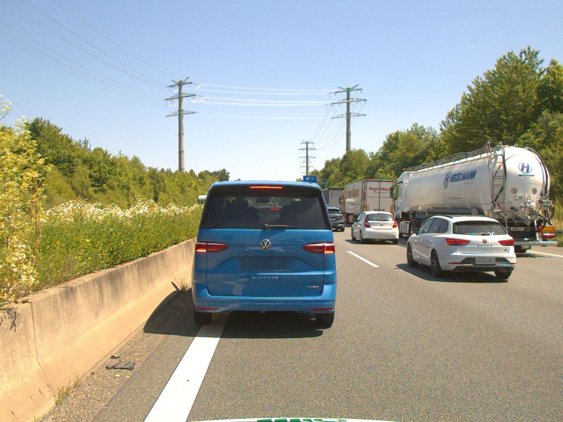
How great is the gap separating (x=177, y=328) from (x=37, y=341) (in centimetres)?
307

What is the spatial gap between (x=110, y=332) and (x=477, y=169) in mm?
18186

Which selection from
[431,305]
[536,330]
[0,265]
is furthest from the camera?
[431,305]

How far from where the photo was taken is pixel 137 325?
22.9 feet

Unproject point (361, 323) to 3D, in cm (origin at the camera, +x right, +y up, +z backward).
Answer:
(110, -148, -786)

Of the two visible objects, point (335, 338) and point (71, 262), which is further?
point (335, 338)

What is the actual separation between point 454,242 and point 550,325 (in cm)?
499

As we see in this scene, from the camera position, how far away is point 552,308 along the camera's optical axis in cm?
913

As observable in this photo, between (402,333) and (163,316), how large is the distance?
11.1 feet

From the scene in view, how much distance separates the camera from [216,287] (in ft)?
22.7

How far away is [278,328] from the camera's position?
281 inches

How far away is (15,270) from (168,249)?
5968 mm

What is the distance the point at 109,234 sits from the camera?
7000 millimetres

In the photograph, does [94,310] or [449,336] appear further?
[449,336]

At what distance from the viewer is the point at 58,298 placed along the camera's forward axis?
4.93m

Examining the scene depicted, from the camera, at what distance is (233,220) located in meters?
7.06

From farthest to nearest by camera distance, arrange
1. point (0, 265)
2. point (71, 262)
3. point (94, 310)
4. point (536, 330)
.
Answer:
point (536, 330) → point (94, 310) → point (71, 262) → point (0, 265)

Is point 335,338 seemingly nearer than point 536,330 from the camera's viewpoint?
Yes

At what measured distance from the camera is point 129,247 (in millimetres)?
7470

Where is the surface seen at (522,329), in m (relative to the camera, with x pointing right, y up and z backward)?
(3.16, -1.48, -7.51)

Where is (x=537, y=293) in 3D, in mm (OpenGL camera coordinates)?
(4847, -1496, -10856)

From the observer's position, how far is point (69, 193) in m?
73.2

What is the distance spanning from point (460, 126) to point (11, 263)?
61.7 meters
